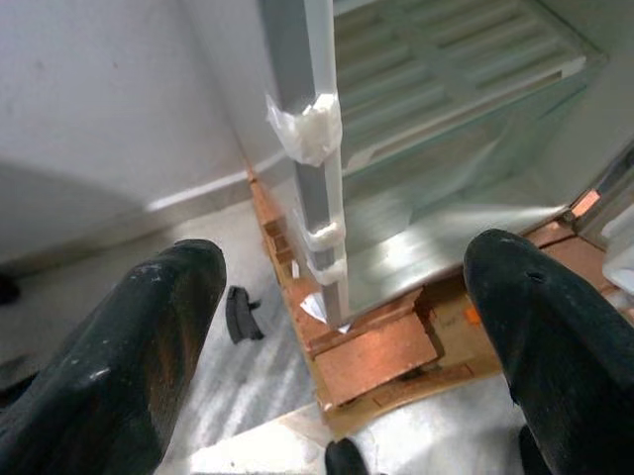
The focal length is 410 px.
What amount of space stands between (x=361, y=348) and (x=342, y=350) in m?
0.033

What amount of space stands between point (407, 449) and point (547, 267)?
0.723 meters

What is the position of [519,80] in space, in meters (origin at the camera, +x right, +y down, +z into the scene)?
(0.202, -0.158, 0.406)

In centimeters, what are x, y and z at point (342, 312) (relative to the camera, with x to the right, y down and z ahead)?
(2.9, 9.7, 51.6)

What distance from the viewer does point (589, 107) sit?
0.497 m

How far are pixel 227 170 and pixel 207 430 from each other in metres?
0.514

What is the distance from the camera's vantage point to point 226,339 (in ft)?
2.598

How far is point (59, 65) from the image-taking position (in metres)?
0.549

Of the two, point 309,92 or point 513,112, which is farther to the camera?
point 513,112

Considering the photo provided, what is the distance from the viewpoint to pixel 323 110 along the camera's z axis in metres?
0.192

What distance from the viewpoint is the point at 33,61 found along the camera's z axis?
0.532 meters

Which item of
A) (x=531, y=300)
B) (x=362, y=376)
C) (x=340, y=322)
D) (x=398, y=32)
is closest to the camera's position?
(x=531, y=300)

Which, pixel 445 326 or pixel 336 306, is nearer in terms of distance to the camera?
pixel 336 306

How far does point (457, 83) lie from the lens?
40.6cm

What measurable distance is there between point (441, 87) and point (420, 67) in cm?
3.2

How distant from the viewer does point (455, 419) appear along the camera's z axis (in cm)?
70.5

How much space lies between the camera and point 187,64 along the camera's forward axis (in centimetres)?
62.1

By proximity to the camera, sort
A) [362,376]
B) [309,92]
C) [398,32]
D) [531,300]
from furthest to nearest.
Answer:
[362,376], [398,32], [309,92], [531,300]

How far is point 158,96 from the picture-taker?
0.648 metres

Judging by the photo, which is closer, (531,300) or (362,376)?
(531,300)

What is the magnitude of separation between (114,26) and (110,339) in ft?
2.001

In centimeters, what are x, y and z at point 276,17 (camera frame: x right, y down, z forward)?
(-1.6, -8.0, 14.6)

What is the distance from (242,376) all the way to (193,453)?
0.151 meters
